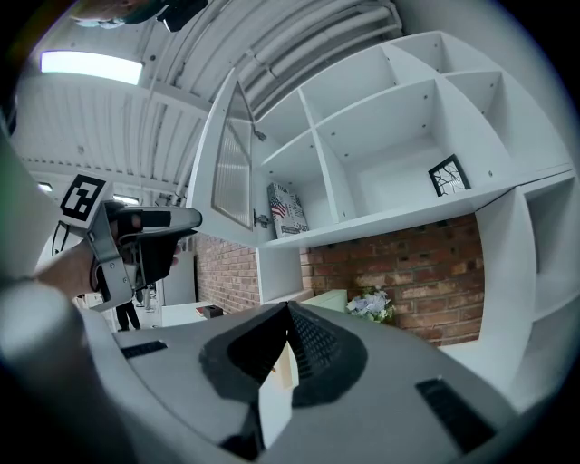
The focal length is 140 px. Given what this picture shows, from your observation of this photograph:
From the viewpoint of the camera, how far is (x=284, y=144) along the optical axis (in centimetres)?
72.1

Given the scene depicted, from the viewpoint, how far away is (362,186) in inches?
18.59

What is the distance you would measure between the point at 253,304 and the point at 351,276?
2.396 feet

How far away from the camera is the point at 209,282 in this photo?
148.9 cm

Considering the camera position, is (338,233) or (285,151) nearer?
(338,233)

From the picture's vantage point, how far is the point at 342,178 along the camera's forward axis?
431mm

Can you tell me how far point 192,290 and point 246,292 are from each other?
1.434 metres

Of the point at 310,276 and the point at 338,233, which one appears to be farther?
the point at 310,276

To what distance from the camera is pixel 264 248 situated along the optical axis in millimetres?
474

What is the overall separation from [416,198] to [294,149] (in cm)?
44.5

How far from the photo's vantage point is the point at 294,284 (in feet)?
1.798

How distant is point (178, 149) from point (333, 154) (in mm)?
2294

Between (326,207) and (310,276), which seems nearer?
(326,207)

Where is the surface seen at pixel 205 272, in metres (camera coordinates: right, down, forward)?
(-1.143, 0.541, 1.626)

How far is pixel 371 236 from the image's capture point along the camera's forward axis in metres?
0.493

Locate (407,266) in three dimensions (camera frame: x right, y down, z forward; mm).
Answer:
(420, 125, 396)

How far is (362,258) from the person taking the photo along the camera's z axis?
0.505 m

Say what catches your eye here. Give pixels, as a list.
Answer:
- door [230,163]
